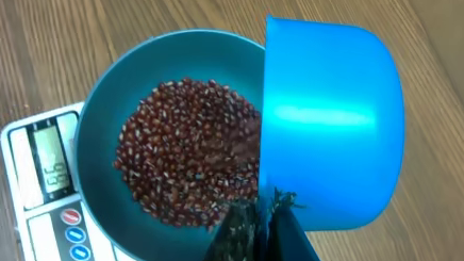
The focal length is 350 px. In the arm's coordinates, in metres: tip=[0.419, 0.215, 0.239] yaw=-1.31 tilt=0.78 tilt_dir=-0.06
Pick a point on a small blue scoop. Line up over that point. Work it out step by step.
Small blue scoop: pixel (332, 140)
Spot straight below the gripper: (197, 207)
Gap right in the picture ≈ 0.015 m
Gap up in the picture ≈ 0.021 m
Picture right, in the arm's axes = (cos(yaw), sin(yaw)) = (cos(-1.31), sin(-1.31)) = (0.258, -0.966)
Picture up, in the arm's axes = (-sin(yaw), cos(yaw)) = (0.966, 0.258)
Move = gap right × picture right + gap up × picture up = 0.015 × (0.258, -0.966) + 0.021 × (0.966, 0.258) = (0.024, -0.009) m
Goal = tip + move = (0.419, 0.215) + (0.024, -0.009) = (0.443, 0.206) m
Length of the move = √(0.024² + (-0.009)²) = 0.026 m
Lined up already (within 0.02 m)? 0.026 ≥ 0.02, so no
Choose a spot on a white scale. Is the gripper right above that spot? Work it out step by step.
White scale: pixel (72, 257)
Spot straight below the gripper: (197, 207)
Gap right in the picture ≈ -0.090 m
Gap up in the picture ≈ -0.038 m
Picture right, in the arm's axes = (cos(yaw), sin(yaw)) = (cos(-1.31), sin(-1.31)) = (0.258, -0.966)
Picture up, in the arm's axes = (-sin(yaw), cos(yaw)) = (0.966, 0.258)
Move = gap right × picture right + gap up × picture up = -0.090 × (0.258, -0.966) + (-0.038) × (0.966, 0.258) = (-0.060, 0.077) m
Goal = tip + move = (0.419, 0.215) + (-0.060, 0.077) = (0.359, 0.292) m
Length of the move = √((-0.060)² + 0.077²) = 0.098 m
Lined up (within 0.02 m)? 0.098 ≥ 0.02, so no
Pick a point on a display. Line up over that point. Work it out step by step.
Display: pixel (46, 136)
Spot straight below the gripper: (197, 207)
Gap right in the picture ≈ -0.124 m
Gap up in the picture ≈ 0.054 m
Picture right, in the arm's axes = (cos(yaw), sin(yaw)) = (cos(-1.31), sin(-1.31)) = (0.258, -0.966)
Picture up, in the arm's axes = (-sin(yaw), cos(yaw)) = (0.966, 0.258)
Move = gap right × picture right + gap up × picture up = -0.124 × (0.258, -0.966) + 0.054 × (0.966, 0.258) = (0.020, 0.134) m
Goal = tip + move = (0.419, 0.215) + (0.020, 0.134) = (0.439, 0.349) m
Length of the move = √(0.020² + 0.134²) = 0.135 m
Lined up already (within 0.02 m)? 0.135 ≥ 0.02, so no
